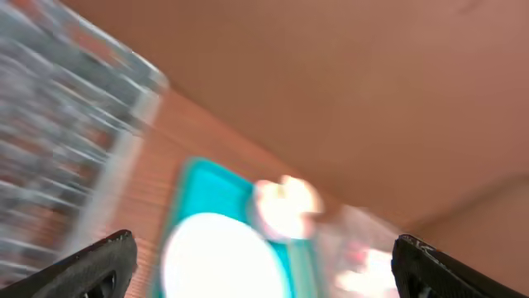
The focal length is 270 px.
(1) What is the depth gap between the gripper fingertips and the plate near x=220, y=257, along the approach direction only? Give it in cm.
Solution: 21.3
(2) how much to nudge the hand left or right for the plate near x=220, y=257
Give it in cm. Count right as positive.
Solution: -6.6
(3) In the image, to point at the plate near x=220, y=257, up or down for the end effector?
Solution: down
